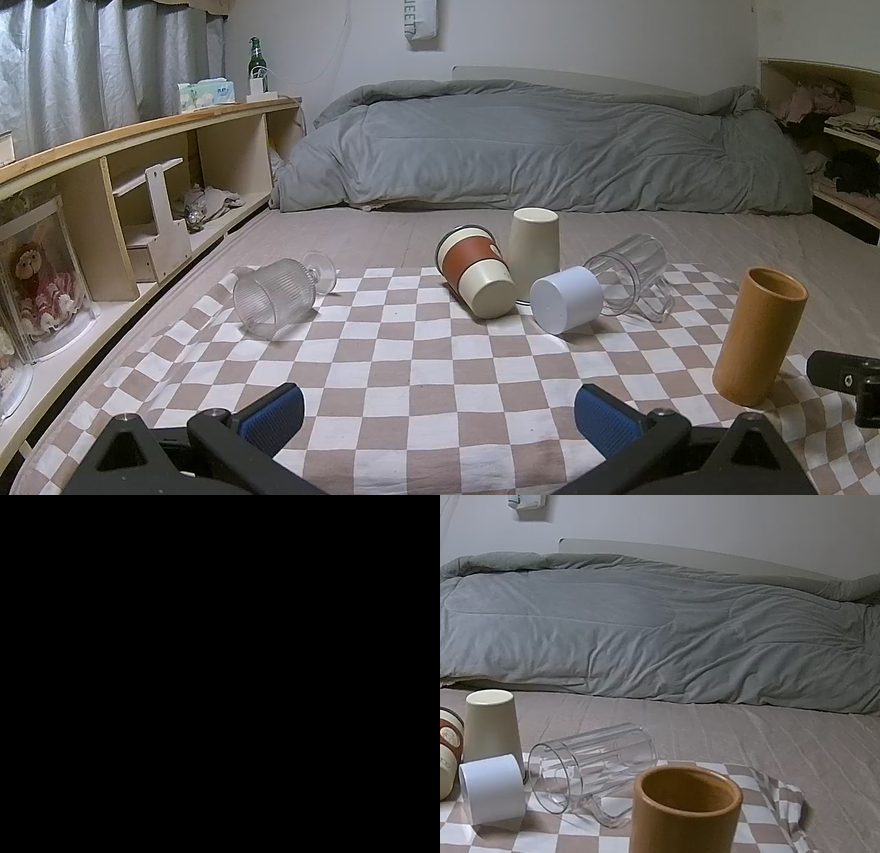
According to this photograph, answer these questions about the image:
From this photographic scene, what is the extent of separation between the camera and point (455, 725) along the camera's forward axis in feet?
1.61

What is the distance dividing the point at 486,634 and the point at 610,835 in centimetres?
83.0

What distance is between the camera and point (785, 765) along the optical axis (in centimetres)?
80.6

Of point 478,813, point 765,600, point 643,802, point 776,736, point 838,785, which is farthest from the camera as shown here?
point 765,600

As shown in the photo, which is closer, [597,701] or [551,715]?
[551,715]

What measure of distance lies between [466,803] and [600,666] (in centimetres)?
74.2

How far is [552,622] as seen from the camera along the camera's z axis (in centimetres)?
114.3

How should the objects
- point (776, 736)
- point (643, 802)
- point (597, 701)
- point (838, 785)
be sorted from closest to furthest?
point (643, 802)
point (838, 785)
point (776, 736)
point (597, 701)

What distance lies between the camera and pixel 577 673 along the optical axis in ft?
3.64

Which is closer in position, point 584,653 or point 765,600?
point 584,653

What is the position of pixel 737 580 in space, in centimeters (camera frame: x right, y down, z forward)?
(25.5, -31.0, 141.6)

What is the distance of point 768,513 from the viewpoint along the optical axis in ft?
4.87

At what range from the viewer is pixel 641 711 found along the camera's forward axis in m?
1.03

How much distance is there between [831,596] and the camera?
1.48 m

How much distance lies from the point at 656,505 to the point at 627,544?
0.18 meters

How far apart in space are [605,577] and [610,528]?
239mm

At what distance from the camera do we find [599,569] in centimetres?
136.4

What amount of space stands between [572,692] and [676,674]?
27.3 centimetres

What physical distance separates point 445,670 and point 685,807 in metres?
0.94

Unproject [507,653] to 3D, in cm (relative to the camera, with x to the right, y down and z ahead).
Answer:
(-38.1, -6.2, 107.7)

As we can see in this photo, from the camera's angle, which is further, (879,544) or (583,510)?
(879,544)

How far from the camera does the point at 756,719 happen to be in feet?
3.44

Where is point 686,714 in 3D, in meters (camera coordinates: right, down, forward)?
(0.064, 0.094, 1.040)
